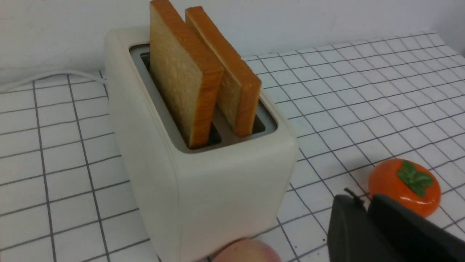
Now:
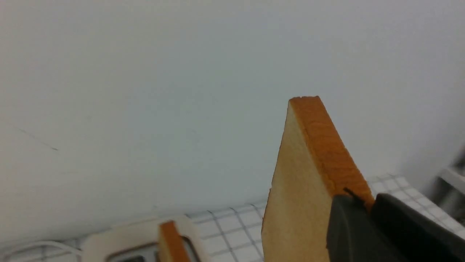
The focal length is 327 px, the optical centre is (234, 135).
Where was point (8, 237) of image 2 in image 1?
[30, 63]
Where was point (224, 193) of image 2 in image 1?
[246, 34]
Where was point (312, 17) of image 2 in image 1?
out of view
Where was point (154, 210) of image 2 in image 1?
hidden
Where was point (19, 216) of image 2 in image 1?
[38, 39]
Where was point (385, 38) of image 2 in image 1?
out of view
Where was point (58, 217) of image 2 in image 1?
[78, 45]
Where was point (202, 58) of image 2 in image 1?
out of view
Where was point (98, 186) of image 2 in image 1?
[115, 10]
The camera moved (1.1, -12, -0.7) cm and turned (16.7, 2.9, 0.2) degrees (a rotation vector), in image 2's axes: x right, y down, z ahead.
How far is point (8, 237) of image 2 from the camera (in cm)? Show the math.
Match in image 1: (30, 63)
Lens distortion: small
Corrected for the turn = (30, 63) rotated by (-16.7, -2.9, -0.2) degrees = (11, 159)
Shift in y = 159 − 237 = -78 px
Pixels from centre = 159 − 135 = 24 px
Depth = (focal length × move down − pixels from centre × move ahead) ÷ shift = (327 × (-12) − 24 × (-0.7)) ÷ (-78) = (-3924 − (-16.8)) ÷ (-78) = -3907.2 ÷ (-78) = 50.1 cm
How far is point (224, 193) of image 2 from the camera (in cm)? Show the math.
Match in image 1: (246, 34)
Lens distortion: small
Corrected for the turn = (246, 34) rotated by (-16.7, -2.9, -0.2) degrees = (229, 132)
Shift in y = 132 − 193 = -61 px
Pixels from centre = 132 − 135 = -3 px
Depth = (focal length × move down − pixels from centre × move ahead) ÷ shift = (327 × (-12) − (-3) × (-0.7)) ÷ (-61) = (-3924 − 2.1) ÷ (-61) = -3926.1 ÷ (-61) = 64.4 cm
